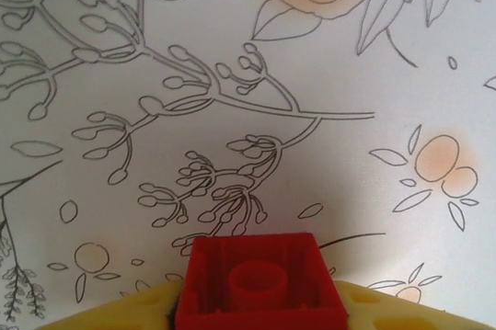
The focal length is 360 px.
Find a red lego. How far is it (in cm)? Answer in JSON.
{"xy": [260, 316], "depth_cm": 6.7}
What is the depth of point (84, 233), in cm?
9.2
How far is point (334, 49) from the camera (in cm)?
8.3
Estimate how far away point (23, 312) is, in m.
0.097
